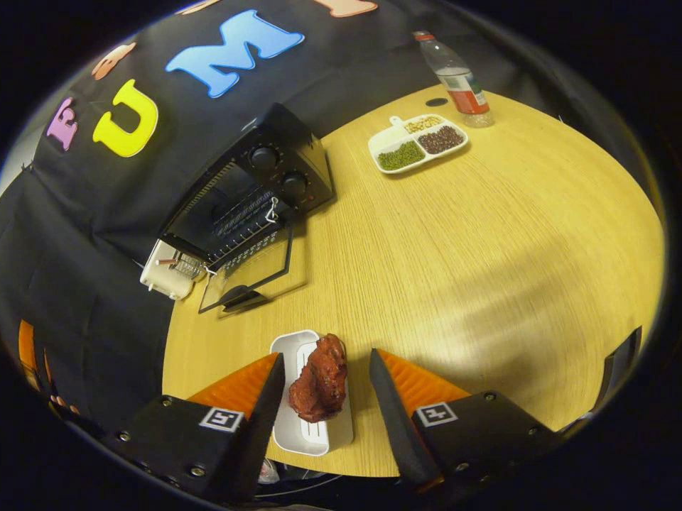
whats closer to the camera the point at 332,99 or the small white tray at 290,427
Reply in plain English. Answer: The small white tray at 290,427 is closer.
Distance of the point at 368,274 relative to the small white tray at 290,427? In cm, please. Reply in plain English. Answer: The distance is about 20.9 cm.
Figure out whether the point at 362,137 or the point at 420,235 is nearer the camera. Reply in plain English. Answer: Pretty sure it's the point at 420,235.
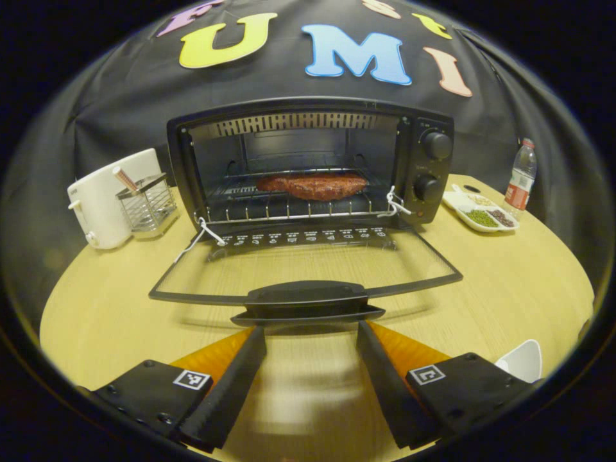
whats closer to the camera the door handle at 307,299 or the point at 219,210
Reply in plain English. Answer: The door handle at 307,299 is closer.
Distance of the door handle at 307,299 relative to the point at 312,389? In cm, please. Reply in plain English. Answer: The distance is about 8.6 cm.
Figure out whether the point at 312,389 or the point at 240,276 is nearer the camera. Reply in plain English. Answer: Pretty sure it's the point at 312,389.
